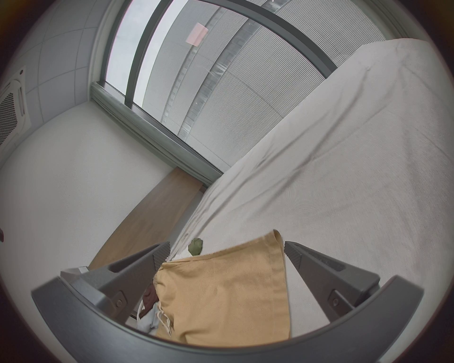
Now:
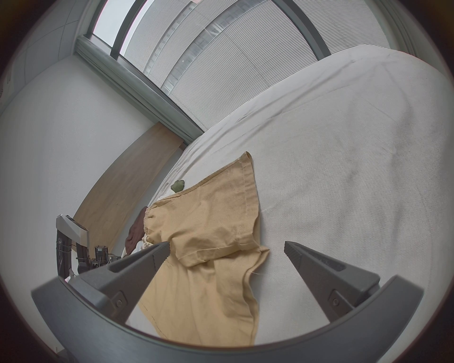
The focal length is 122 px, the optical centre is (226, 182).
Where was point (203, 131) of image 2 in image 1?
[222, 172]
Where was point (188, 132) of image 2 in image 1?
[207, 175]
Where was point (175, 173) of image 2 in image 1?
[195, 223]
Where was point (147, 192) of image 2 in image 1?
[167, 239]
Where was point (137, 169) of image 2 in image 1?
[157, 216]
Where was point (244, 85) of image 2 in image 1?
[256, 121]
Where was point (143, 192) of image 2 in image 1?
[163, 240]
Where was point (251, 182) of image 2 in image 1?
[282, 286]
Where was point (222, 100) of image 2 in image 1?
[237, 139]
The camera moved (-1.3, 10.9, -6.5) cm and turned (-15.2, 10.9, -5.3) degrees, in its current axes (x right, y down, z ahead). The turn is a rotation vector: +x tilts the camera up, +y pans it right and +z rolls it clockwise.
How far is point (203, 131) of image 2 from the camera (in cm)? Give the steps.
Same point in image 1: (222, 172)
Lens distortion: small
Without the rotation = (222, 172) rotated by (15.2, -10.9, 5.3) degrees = (200, 136)
Shift in y = 136 − 131 = 5 px, too small to triangulate
Estimated depth ≈ 134.7 cm
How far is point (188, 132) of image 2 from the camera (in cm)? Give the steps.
Same point in image 1: (207, 175)
Lens distortion: small
Without the rotation = (207, 175) rotated by (15.2, -10.9, 5.3) degrees = (183, 137)
Shift in x = 183 − 188 = -5 px, too small to triangulate
Estimated depth ≈ 129.3 cm
